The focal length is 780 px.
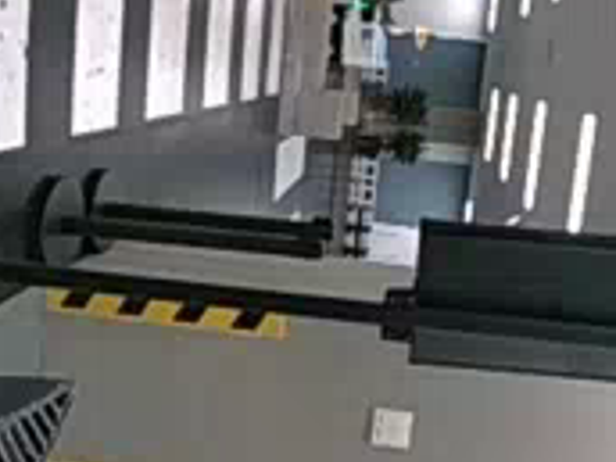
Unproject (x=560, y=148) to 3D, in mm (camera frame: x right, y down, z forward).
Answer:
(2428, -794, 7298)

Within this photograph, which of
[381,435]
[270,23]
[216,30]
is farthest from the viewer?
[270,23]

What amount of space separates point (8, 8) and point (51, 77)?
0.338 metres

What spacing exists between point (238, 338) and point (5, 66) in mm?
1073

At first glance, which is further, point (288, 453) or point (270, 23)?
point (270, 23)

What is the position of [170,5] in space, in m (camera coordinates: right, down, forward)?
(-0.607, -1.001, 3.404)

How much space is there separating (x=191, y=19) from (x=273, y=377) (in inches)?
78.43

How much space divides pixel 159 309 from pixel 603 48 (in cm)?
502.2

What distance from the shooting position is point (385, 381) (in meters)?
2.486

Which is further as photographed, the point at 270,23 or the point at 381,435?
the point at 270,23

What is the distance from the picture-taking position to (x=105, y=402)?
262.3 centimetres

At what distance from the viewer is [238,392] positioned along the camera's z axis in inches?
100.66

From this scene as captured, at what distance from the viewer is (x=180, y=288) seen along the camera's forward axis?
172.6 centimetres

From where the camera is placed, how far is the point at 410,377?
8.114 ft

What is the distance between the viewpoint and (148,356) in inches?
101.36

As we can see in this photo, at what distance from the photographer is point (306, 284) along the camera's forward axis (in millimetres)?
2855

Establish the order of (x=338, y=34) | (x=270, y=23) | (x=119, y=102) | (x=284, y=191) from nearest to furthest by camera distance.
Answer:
(x=119, y=102) < (x=270, y=23) < (x=284, y=191) < (x=338, y=34)

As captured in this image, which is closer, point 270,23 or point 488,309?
point 488,309

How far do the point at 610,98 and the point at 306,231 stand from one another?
4.129 meters

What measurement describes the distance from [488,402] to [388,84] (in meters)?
9.627

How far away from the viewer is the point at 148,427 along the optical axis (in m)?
2.619

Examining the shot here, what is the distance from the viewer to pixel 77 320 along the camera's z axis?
2585 millimetres

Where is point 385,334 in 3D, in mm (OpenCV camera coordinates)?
(169, 224, 1700)
